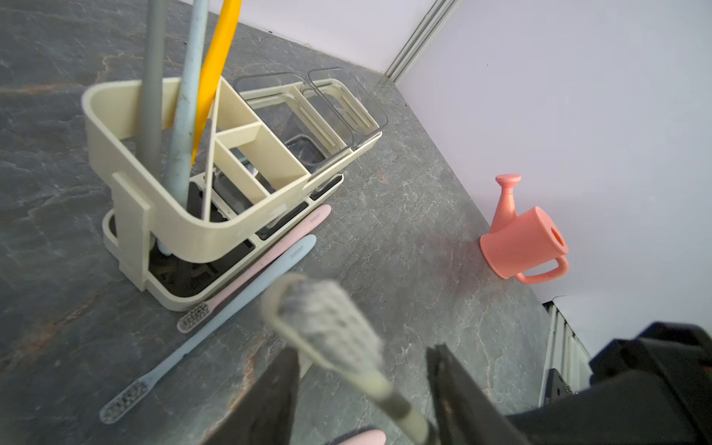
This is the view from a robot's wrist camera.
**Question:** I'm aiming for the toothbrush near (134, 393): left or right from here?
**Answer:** left

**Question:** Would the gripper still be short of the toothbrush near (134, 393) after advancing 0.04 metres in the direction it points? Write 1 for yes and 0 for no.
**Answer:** 0

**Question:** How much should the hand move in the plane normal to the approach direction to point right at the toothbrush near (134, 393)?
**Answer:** left by 0.131 metres, down by 0.062 metres

